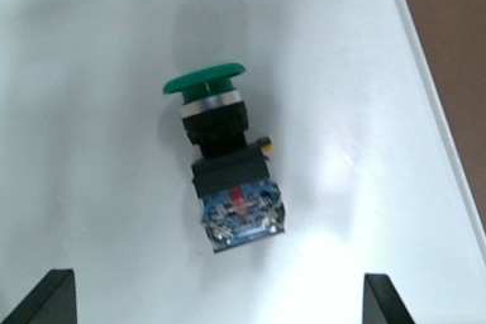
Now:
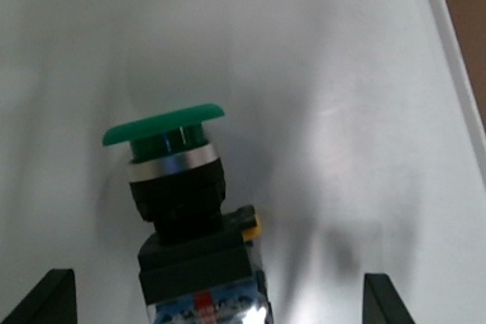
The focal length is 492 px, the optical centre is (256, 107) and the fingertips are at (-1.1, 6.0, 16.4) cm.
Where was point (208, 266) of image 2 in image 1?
[239, 170]
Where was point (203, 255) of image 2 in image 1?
[235, 163]
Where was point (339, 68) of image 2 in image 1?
[326, 37]
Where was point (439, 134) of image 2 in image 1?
[401, 82]
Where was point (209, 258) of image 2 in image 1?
[239, 165]
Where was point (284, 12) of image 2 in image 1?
out of view
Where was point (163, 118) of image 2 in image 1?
[202, 73]
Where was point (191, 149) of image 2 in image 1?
[224, 93]
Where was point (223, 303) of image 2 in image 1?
[250, 195]
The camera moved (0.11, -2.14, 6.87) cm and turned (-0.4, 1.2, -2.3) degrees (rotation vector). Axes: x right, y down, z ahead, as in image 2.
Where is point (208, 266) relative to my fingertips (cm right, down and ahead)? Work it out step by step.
In image 1: (239, 170)
Lens distortion: small
With the camera's turn undone = (239, 170) rotated by (0.4, -1.2, 2.3) degrees = (226, 166)
Disparity in y = 166 - 266 = -100 px
Pixels from centre = 166 - 107 = 59 px
Depth = (focal length · move down - pixels from centre · move ahead) / disparity = (492 · (-2.14) - 59 · 6.87) / (-100) = (-1052.88 - 405.33) / (-100) = -1458.21 / (-100) = 14.6 cm
Right of the camera = (x - centre x) · depth / focal length = (208 - 256) · 14.6 / 492 = -1.4 cm
Down from the camera = (y - centre y) · depth / focal length = (266 - 107) · 14.6 / 492 = 4.7 cm
Offset = (right, down, depth) - fingertips = (-1.4, 4.7, 14.6) - (-1.1, 6.0, 16.4) = (-0.3, -1.3, -1.8) cm
If I closed now, would that point be between the fingertips? maybe
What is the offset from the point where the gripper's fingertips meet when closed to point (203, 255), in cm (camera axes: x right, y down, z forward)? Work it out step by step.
In image 1: (235, 163)
Lens distortion: small
With the camera's turn undone = (235, 163) rotated by (0.4, -1.2, 2.3) degrees = (223, 158)
Disparity in y = 158 - 255 = -97 px
Pixels from centre = 158 - 107 = 51 px
Depth = (focal length · move down - pixels from centre · move ahead) / disparity = (492 · (-2.14) - 51 · 6.87) / (-97) = (-1052.88 - 350.37) / (-97) = -1403.25 / (-97) = 14.5 cm
Right of the camera = (x - centre x) · depth / focal length = (203 - 256) · 14.5 / 492 = -1.6 cm
Down from the camera = (y - centre y) · depth / focal length = (255 - 107) · 14.5 / 492 = 4.4 cm
Offset = (right, down, depth) - fingertips = (-1.6, 4.4, 14.5) - (-1.1, 6.0, 16.4) = (-0.5, -1.6, -1.9) cm
If I closed now, would that point be between the fingertips? no
